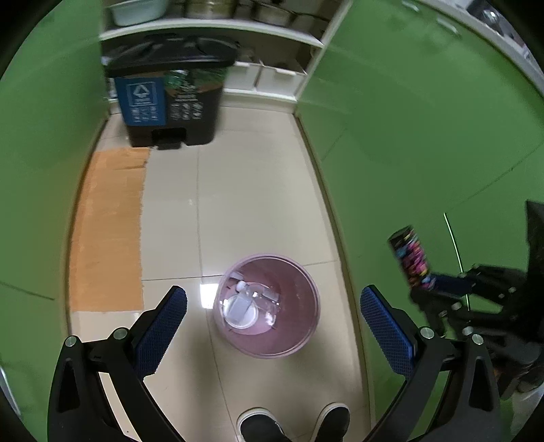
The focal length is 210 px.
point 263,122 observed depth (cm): 87.7
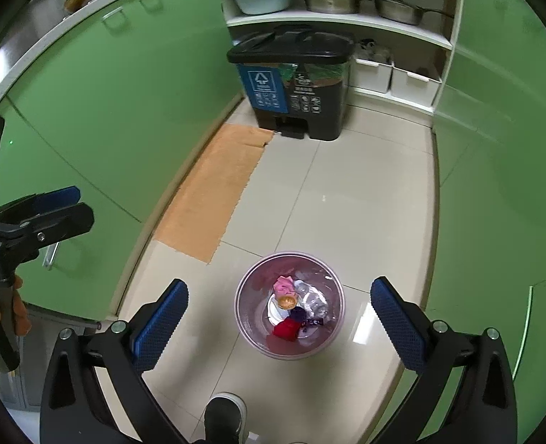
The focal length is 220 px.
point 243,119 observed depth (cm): 94.1
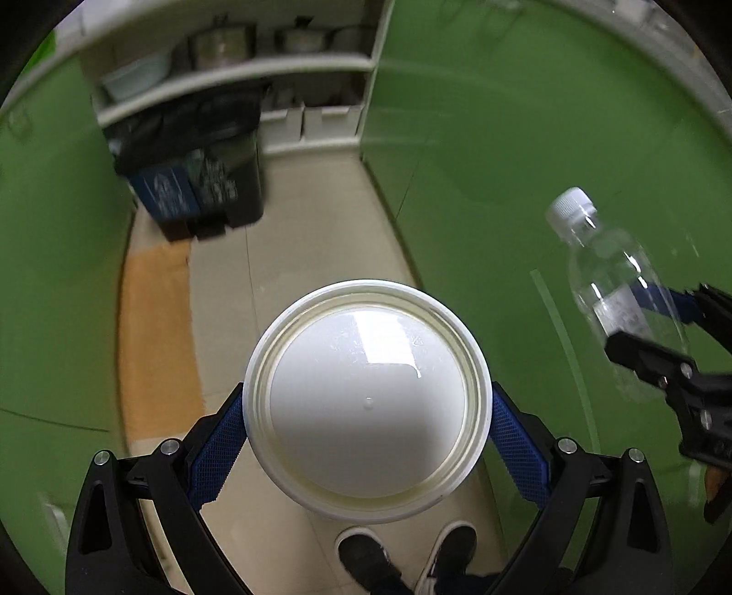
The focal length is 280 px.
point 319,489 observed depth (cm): 8.4
